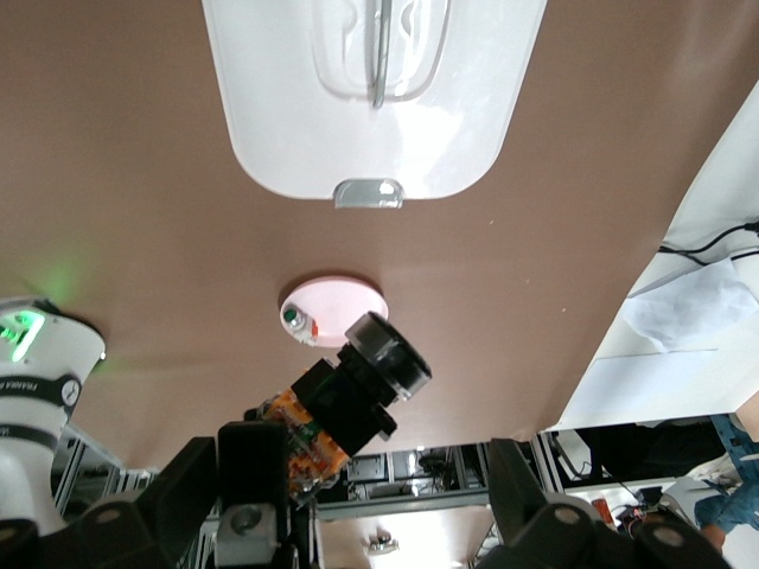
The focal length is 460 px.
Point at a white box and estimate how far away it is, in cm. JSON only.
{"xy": [374, 132], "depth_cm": 38.2}
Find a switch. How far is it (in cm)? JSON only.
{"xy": [369, 195], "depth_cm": 42.6}
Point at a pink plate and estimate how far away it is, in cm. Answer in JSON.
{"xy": [345, 302], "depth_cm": 77.1}
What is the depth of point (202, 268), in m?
0.692
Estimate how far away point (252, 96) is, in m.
0.352
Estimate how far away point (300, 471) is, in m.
0.179
